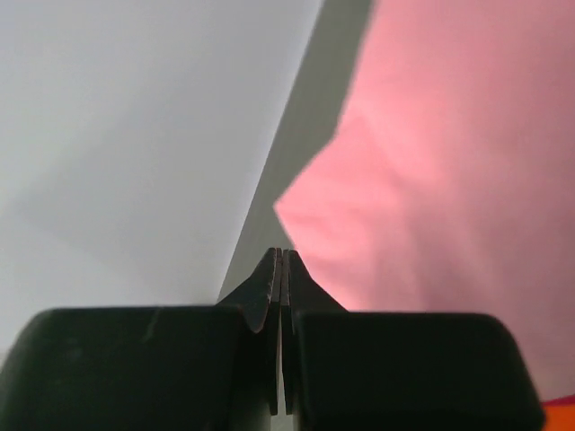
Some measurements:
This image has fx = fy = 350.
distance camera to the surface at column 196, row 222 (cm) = 66
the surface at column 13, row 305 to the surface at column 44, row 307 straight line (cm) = 5
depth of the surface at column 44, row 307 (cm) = 76
